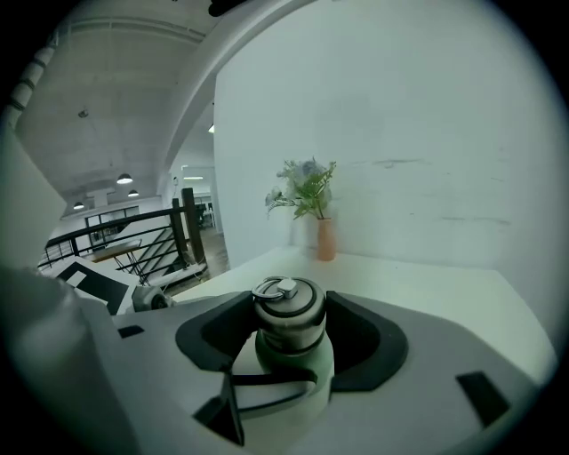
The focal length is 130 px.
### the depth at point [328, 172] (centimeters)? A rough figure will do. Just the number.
31

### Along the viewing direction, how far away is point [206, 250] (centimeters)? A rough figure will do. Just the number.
286

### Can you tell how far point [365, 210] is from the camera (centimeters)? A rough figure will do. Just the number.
37

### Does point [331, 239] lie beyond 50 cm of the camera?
No.

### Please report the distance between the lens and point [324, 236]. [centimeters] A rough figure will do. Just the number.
39

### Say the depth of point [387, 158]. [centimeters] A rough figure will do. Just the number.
30

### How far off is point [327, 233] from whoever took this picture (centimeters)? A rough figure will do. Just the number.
39

